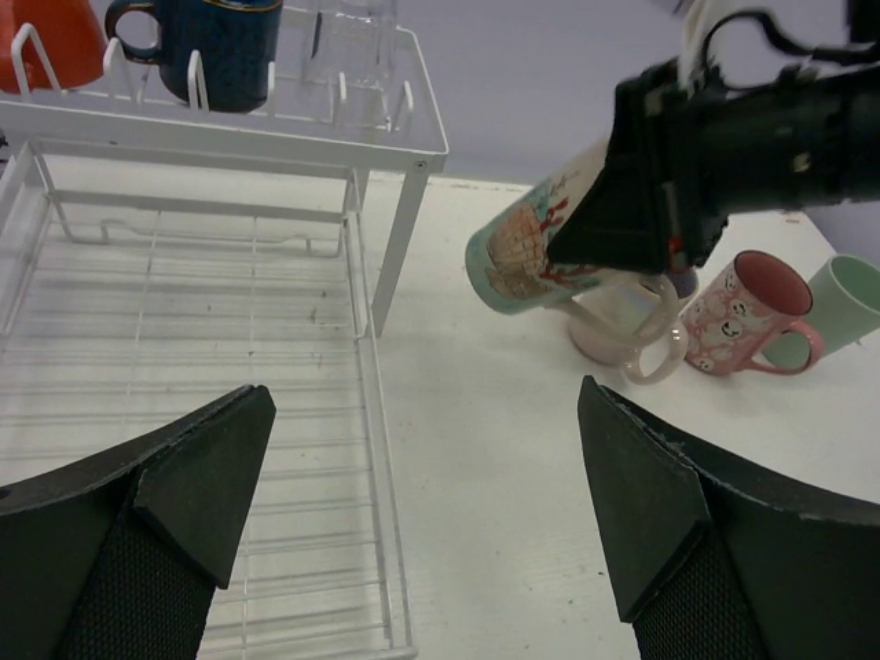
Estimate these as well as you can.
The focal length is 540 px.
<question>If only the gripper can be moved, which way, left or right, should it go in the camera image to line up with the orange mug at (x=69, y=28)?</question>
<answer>Left.</answer>
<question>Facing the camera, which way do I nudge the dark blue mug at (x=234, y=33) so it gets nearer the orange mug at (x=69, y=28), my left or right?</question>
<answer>Right.</answer>
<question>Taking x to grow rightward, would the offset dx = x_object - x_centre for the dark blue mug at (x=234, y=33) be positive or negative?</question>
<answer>Negative.</answer>
